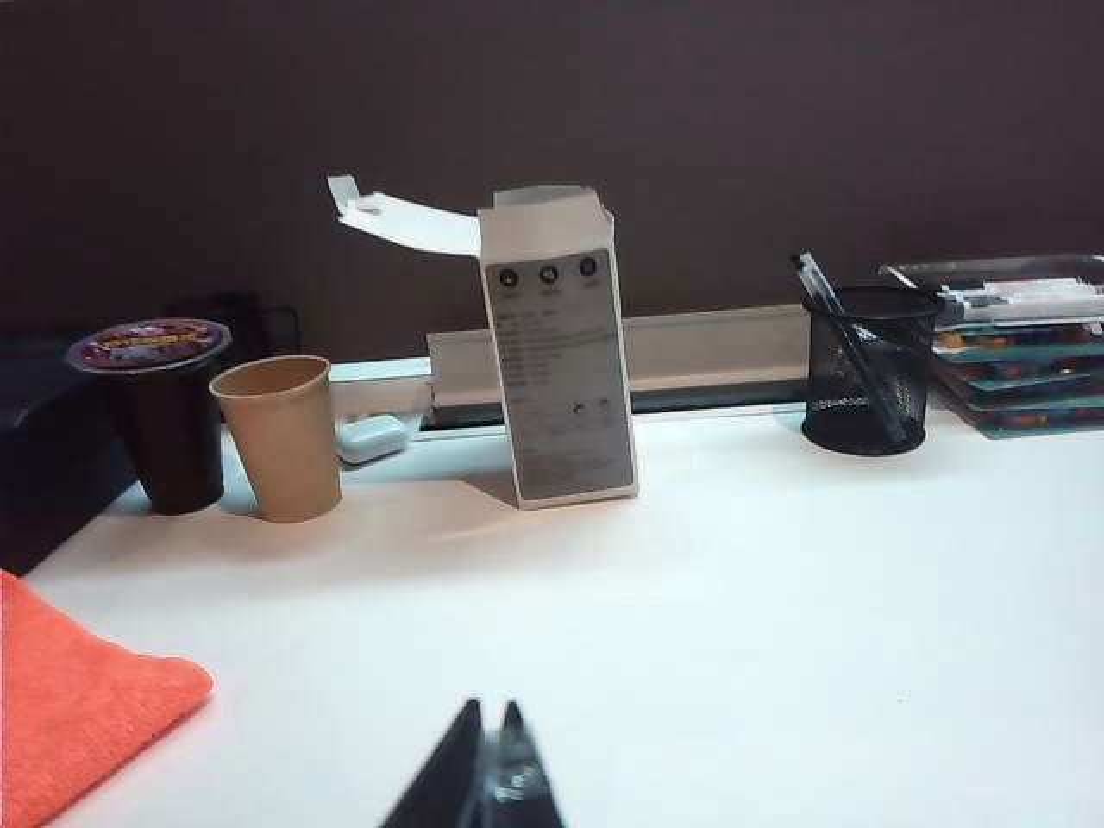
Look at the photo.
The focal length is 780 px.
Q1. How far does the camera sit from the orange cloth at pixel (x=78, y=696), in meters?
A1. 0.359m from the camera.

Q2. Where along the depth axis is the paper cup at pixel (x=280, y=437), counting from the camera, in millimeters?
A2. Around 490mm.

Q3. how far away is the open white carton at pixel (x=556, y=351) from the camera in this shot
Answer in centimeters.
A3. Around 46.7cm.

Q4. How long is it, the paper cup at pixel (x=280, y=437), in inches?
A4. close to 4.4in

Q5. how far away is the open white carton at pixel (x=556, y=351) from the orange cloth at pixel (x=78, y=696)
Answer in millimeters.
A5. Around 294mm.

